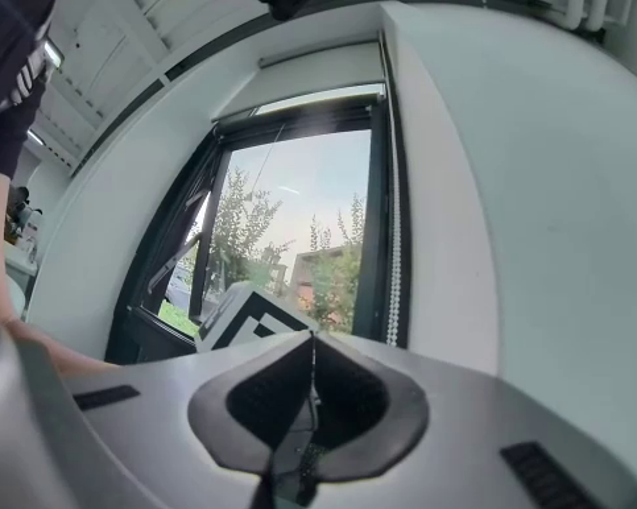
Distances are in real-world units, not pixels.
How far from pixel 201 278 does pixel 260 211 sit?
35.2cm

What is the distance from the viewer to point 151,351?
1.369ft

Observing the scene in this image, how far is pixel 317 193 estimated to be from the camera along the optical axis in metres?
0.627

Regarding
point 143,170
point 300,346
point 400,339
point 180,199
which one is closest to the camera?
point 300,346

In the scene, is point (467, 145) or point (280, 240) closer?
point (467, 145)

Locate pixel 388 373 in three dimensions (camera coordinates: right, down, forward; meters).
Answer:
(0.026, 0.046, 0.068)

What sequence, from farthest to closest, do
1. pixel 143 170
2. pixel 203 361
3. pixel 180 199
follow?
1. pixel 180 199
2. pixel 143 170
3. pixel 203 361

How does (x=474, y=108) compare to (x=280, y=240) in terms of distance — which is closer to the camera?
(x=474, y=108)

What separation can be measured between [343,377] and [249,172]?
82.1 centimetres

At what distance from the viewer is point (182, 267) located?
2.235 feet

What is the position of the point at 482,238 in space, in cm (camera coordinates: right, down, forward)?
(7.7, -0.6, 7.8)

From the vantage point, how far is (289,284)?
0.595m

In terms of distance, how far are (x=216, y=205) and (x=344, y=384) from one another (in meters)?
0.841

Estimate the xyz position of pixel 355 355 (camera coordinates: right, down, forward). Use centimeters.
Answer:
(1.6, 4.5, 8.3)

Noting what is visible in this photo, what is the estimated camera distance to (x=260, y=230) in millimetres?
667

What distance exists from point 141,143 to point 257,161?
1.439 ft

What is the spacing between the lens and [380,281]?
1.042 ft

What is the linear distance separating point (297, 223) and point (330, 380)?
22.15 inches

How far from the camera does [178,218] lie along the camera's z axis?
2.061 feet

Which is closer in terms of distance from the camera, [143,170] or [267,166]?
[143,170]

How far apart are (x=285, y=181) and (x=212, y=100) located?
0.554 metres

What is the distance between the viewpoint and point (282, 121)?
65.0 centimetres

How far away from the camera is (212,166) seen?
73.7cm
